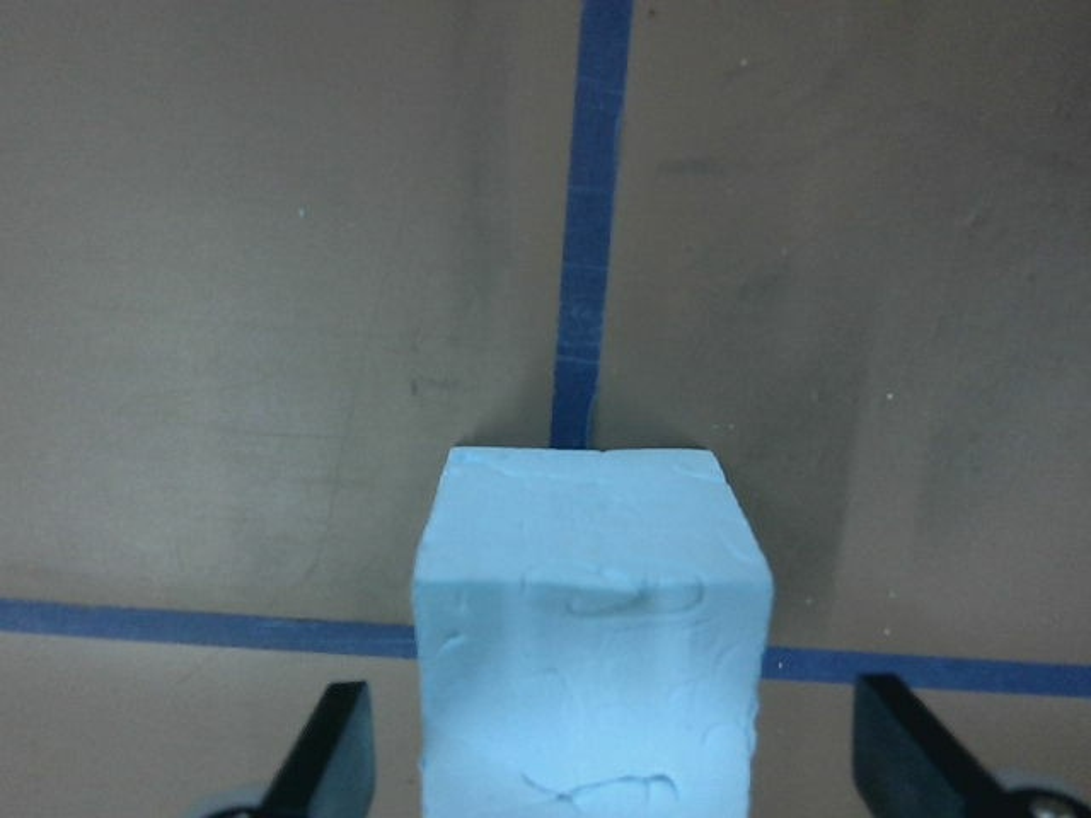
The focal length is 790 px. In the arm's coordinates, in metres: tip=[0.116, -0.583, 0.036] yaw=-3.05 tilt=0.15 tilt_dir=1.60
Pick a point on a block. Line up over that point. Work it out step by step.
Block: at (587, 631)
Where the gripper would land: (607, 694)
Gap right in the picture ≈ -0.005 m
Gap up in the picture ≈ 0.028 m
Picture right, in the arm's axes = (cos(yaw), sin(yaw)) = (cos(-3.05), sin(-3.05)) = (-0.996, -0.091)
Picture up, in the arm's axes = (-sin(yaw), cos(yaw)) = (0.091, -0.996)
Move = gap right * picture right + gap up * picture up = -0.005 * (-0.996, -0.091) + 0.028 * (0.091, -0.996) = (0.008, -0.027) m
Goal = tip + move = (0.116, -0.583) + (0.008, -0.027) = (0.124, -0.610) m
Distance to move = sqrt(0.008^2 + (-0.027)^2) = 0.028 m
Lined up to begin with (within 0.02 m)? 0.028 >= 0.02, so no
